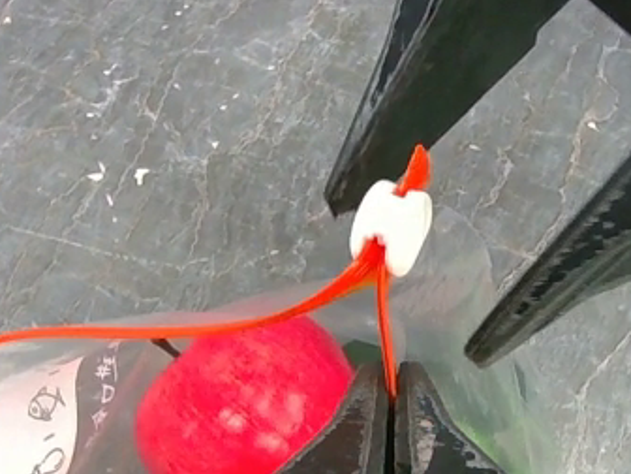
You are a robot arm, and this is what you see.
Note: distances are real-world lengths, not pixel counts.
<question>Let me check the distance from pixel 545,339 to pixel 32,12.</question>
<answer>Approximately 37.4 cm</answer>
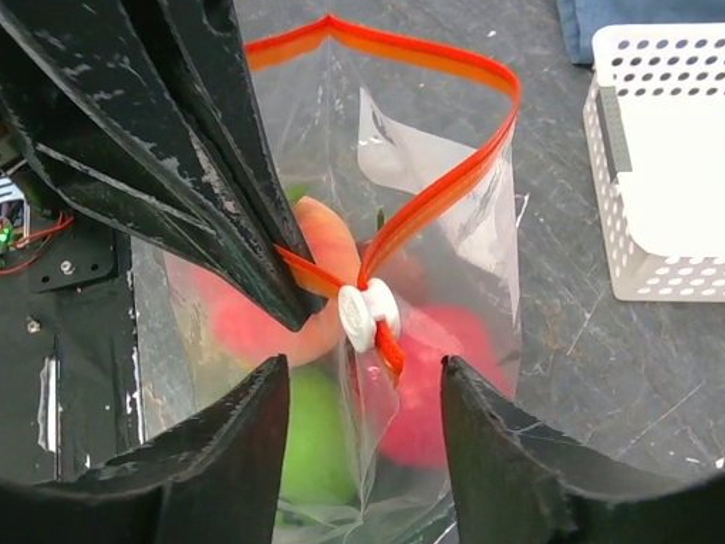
<question>Let me check the distance from pixel 688,394 to pixel 374,22.</question>
<answer>Approximately 45.5 cm</answer>
